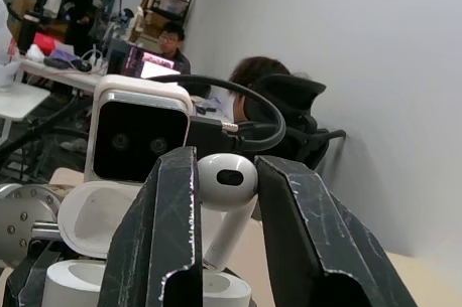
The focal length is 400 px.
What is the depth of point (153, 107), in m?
0.169
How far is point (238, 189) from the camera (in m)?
0.097
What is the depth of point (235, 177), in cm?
9.8
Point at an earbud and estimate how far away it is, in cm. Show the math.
Position in the image: (228, 176)
Edge pixels: (226, 153), (231, 210)
Span in pixels = √((231 - 226)² + (210 - 153)²) = 57 px
Actual span ≈ 1.4 cm
Distance = focal length · actual span / span in pixels = 400 · 1.4 / 57 = 9.8 cm
